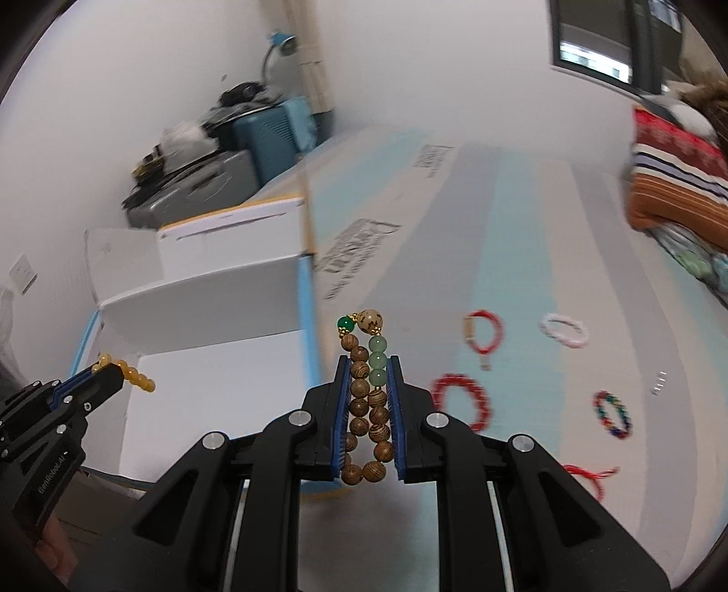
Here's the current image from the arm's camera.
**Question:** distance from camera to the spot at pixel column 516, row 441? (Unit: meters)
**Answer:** Looks like 0.061 m.

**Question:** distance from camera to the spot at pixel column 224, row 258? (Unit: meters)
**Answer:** Looks like 0.501 m.

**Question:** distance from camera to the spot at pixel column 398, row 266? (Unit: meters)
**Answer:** Looks like 0.480 m.

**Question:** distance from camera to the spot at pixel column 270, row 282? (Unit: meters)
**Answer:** Looks like 0.315 m.

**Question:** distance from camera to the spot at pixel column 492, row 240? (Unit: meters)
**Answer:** Looks like 0.530 m.

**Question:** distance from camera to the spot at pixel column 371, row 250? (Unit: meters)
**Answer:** Looks like 0.524 m.

